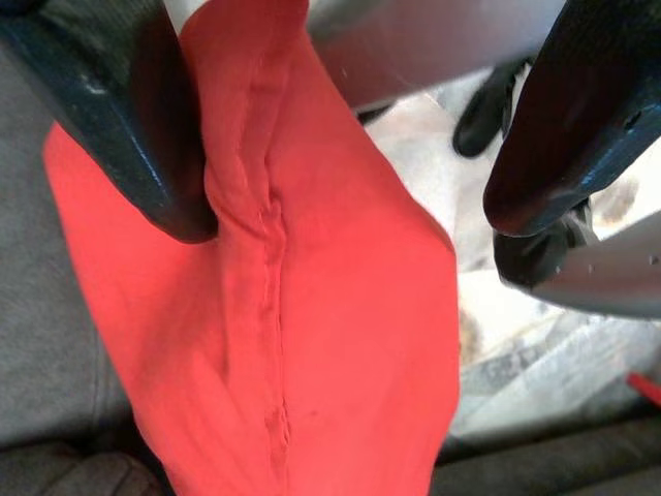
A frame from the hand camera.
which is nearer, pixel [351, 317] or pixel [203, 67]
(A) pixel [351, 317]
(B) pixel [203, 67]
B
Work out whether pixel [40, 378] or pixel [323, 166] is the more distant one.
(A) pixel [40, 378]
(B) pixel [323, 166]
A
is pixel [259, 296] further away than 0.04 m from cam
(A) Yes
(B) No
A
